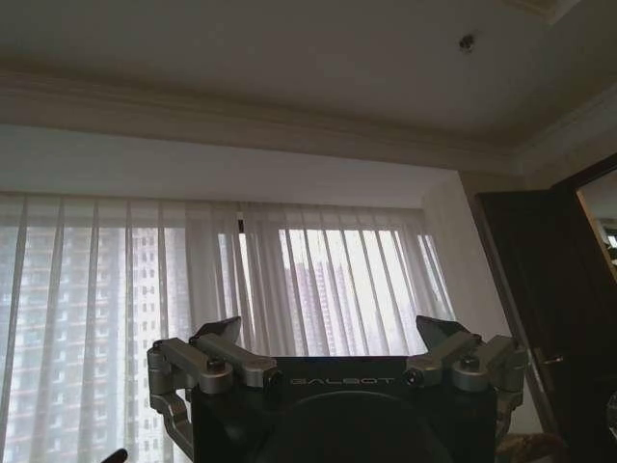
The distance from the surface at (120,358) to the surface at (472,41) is 8 ft.
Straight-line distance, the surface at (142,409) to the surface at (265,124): 6 ft.
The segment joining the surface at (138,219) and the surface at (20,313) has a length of 3 ft.
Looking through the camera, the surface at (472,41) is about 6 ft away.
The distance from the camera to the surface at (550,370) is 7 ft.
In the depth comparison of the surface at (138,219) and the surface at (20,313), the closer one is the surface at (20,313).
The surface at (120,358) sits 7 ft from the camera.
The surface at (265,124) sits 7 ft from the camera.
